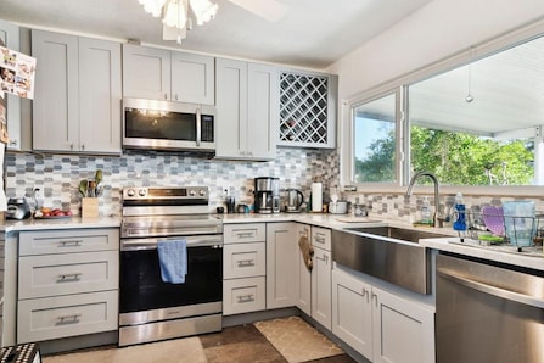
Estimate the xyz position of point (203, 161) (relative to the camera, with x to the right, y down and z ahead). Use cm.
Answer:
(-70, -20, 328)

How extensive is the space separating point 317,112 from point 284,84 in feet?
1.50

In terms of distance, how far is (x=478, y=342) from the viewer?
132cm

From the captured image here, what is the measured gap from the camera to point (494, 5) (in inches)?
76.3

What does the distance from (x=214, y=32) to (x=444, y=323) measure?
261 centimetres

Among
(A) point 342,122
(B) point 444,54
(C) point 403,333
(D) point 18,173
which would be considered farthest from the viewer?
(A) point 342,122

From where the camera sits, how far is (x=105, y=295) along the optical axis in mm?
2360

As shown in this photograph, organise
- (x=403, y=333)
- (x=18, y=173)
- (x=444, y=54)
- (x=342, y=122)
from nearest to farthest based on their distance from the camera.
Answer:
(x=403, y=333) → (x=444, y=54) → (x=18, y=173) → (x=342, y=122)

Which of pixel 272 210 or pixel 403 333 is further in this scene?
pixel 272 210

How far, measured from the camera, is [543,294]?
1115 mm

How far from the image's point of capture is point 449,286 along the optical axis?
1465mm

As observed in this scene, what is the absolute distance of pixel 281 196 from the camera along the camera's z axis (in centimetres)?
363

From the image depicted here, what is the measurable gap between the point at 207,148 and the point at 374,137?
1.56 m

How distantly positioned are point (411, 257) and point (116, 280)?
6.66 feet

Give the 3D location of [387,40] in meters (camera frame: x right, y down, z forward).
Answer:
(0.96, -1.17, 2.75)

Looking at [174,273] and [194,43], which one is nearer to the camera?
[174,273]

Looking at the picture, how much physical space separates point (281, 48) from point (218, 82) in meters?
0.68

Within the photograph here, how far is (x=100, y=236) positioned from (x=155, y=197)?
67 centimetres

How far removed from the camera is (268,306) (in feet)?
9.29

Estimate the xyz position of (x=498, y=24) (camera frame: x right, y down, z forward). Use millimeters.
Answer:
(1305, -904, 1925)

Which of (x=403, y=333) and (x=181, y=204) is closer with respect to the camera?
(x=403, y=333)

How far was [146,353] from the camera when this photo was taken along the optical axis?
2274mm

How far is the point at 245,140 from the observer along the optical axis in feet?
10.3
